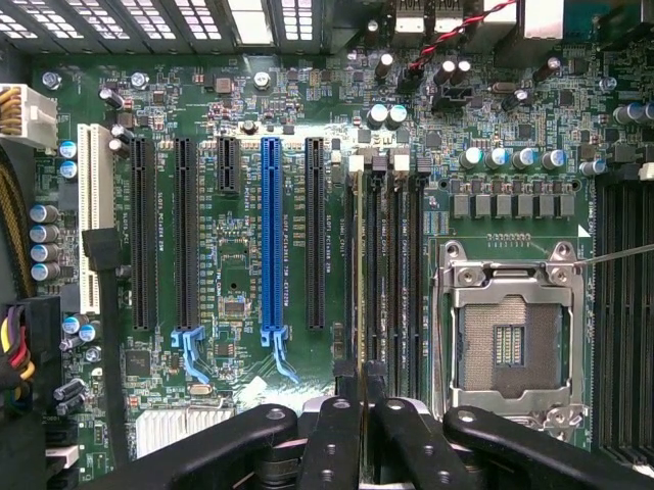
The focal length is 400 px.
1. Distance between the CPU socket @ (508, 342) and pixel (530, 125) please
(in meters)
~0.108 meters
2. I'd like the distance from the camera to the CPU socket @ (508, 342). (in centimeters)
~19.7 centimeters
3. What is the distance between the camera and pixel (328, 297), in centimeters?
~19.7 centimeters
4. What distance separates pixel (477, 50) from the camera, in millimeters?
~193 millimeters
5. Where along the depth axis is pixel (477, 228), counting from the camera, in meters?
~0.198 meters
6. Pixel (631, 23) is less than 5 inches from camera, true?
no
